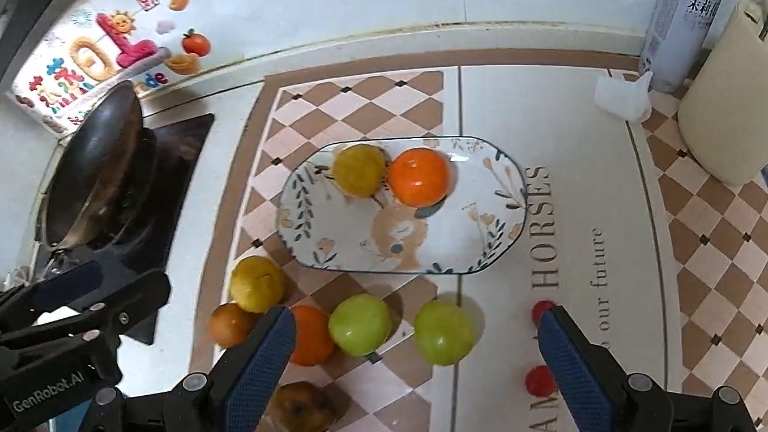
Question: If the yellow fruit at <360, 169> and the crumpled tissue traded places, would the yellow fruit at <360, 169> then be on the left or right of the crumpled tissue in the photo?
Answer: right

Question: Which way does the crumpled tissue slide in the picture if it's pulled away from the orange at <419, 176>, right or left?
Answer: right

Question: If each object's y is its pixel distance from the top edge of the image, which is nearer zero, the crumpled tissue or the dark bruised fruit at <303, 410>?
Answer: the crumpled tissue

